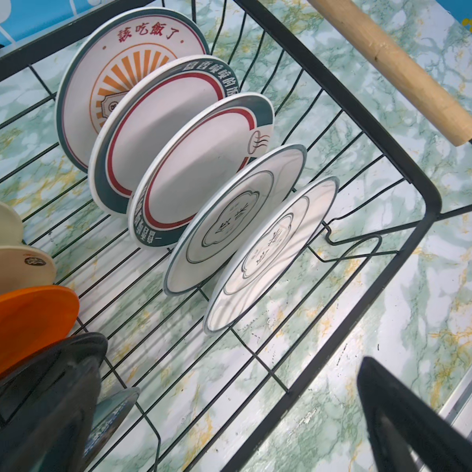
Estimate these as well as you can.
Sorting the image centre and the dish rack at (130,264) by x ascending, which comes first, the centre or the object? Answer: the object
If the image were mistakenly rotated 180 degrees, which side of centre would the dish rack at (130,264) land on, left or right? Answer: right
